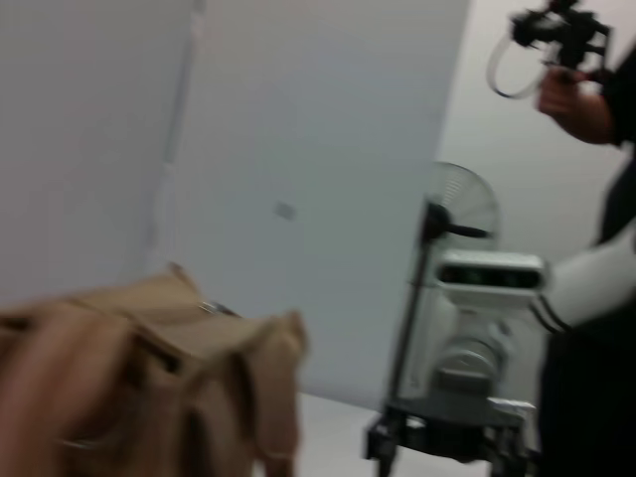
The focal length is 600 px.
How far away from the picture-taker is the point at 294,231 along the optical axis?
90.5 cm

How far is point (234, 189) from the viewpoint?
3.003 ft

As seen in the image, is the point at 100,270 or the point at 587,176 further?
the point at 587,176

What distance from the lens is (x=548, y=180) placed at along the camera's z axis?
208.9 cm

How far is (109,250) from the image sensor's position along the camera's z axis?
2.851 ft

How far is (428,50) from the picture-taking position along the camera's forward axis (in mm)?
847

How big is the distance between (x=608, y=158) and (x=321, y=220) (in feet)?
5.055

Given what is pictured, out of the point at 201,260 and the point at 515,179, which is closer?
the point at 201,260

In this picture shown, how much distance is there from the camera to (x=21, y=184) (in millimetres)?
647

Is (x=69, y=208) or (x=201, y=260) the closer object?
(x=69, y=208)

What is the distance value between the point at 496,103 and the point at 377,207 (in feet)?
4.561

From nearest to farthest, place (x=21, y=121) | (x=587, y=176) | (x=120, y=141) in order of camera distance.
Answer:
(x=21, y=121)
(x=120, y=141)
(x=587, y=176)

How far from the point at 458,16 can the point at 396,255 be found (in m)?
0.343

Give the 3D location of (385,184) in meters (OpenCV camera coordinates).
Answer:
(0.107, -0.082, 0.876)

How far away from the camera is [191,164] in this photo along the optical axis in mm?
924

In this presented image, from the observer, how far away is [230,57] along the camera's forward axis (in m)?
0.897

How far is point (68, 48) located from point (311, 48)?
1.125ft

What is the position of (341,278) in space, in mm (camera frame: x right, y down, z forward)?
(45, 56, 900)

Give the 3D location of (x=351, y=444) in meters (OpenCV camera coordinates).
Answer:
(0.048, 0.243, 0.726)

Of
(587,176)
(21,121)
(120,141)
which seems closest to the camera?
(21,121)

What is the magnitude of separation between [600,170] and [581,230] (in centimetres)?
20.9

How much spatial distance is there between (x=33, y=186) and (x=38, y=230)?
0.186 feet

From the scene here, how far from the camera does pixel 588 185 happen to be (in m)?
2.071
